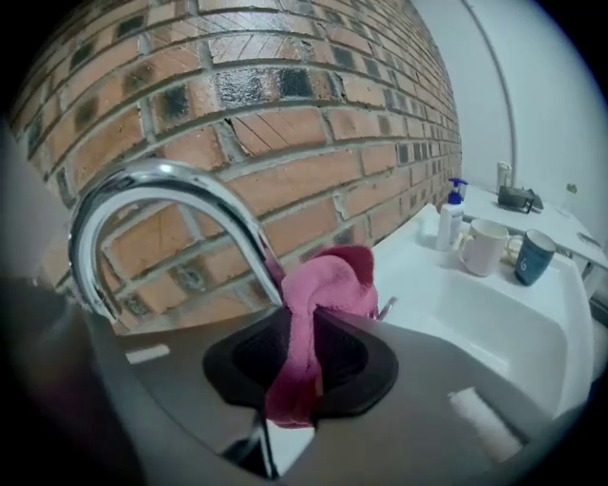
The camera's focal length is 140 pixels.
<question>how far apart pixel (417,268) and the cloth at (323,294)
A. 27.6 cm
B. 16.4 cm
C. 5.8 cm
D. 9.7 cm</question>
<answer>A</answer>
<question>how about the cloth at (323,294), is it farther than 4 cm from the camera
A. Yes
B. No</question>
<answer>A</answer>
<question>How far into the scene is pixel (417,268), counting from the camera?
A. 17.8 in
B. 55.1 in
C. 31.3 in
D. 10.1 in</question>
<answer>D</answer>
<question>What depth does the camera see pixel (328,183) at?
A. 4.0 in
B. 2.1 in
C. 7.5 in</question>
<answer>C</answer>
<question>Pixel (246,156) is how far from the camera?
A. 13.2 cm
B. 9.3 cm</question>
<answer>A</answer>
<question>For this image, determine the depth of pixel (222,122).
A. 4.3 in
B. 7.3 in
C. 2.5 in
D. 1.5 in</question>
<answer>A</answer>
